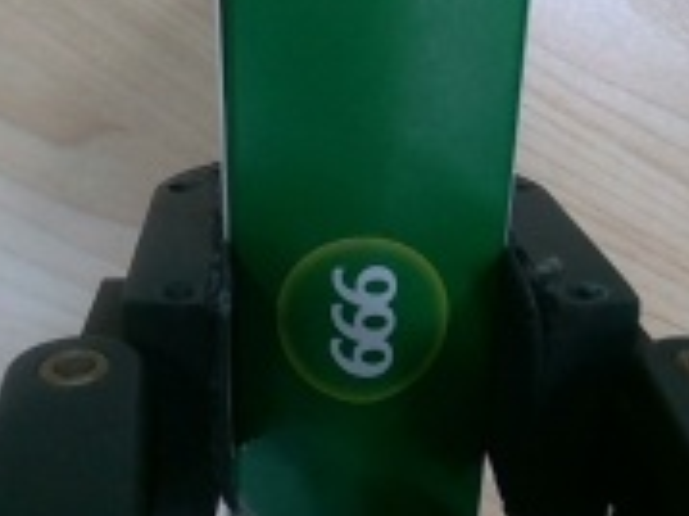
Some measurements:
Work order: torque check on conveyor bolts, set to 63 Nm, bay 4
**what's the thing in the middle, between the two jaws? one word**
Box

**hey which is further back, the surface at <444, 59> or the surface at <48, 105>**
The surface at <48, 105>.

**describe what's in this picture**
A green box with 999 printed in a yellow-edged circle sits between two black gripper jaws, above a light wood-grain surface.

**What's the range from the camera to the surface at <409, 129>?**
8.0 centimetres.

**Compute the depth of the surface at <575, 437> in camera coordinates.**
8.2 centimetres.

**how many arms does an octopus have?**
An octopus has eight arms.

**Depth estimate for the green box at <379, 17>, please.**
7.6 centimetres.

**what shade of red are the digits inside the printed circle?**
They're white, not red.

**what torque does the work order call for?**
63 Nm

